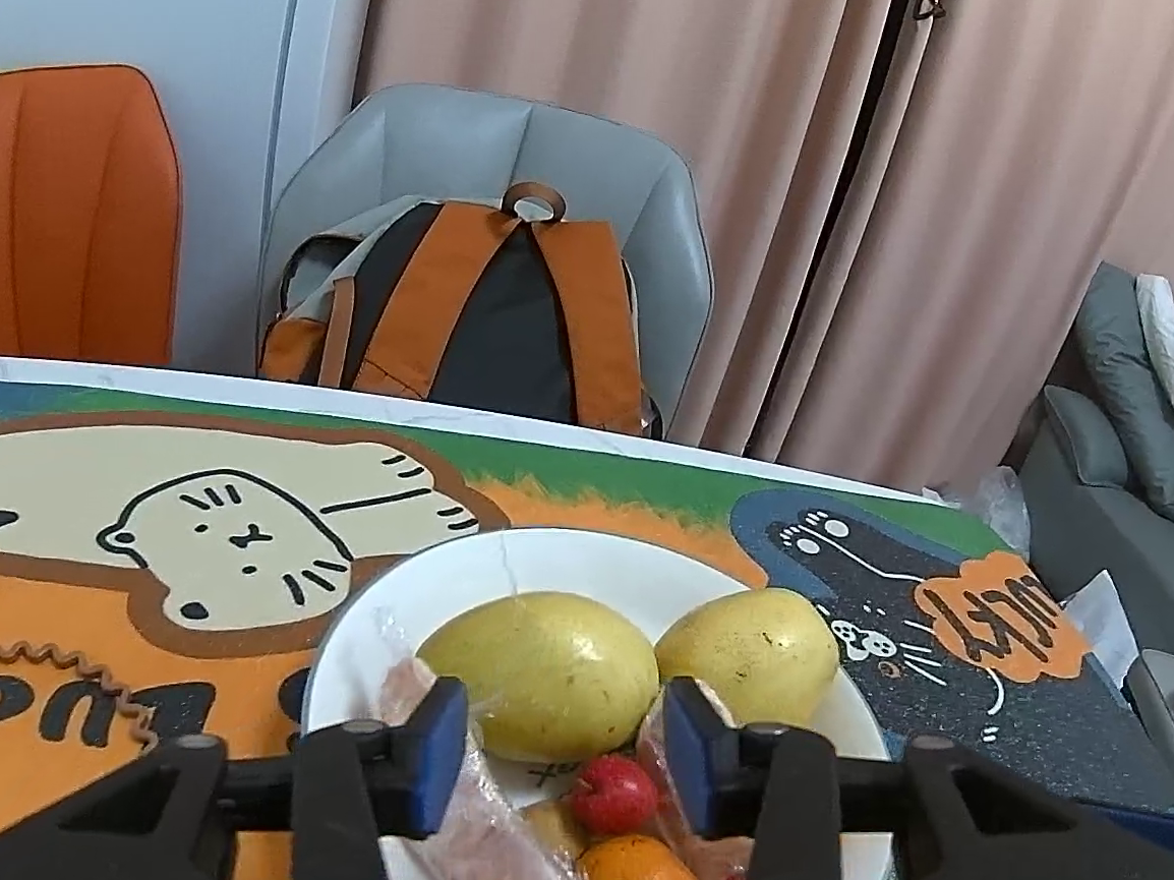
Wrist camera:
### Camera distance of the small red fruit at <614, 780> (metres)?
Around 0.215 metres.

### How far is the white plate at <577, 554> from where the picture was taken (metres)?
0.318 metres from the camera.

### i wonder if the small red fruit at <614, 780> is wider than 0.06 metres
no

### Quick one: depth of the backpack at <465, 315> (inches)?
Roughly 26.3 inches from the viewpoint.

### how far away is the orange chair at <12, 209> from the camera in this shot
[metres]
The orange chair at <12, 209> sits about 0.705 metres away.

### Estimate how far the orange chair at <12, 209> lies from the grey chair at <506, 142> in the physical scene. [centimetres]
roughly 63.4 centimetres

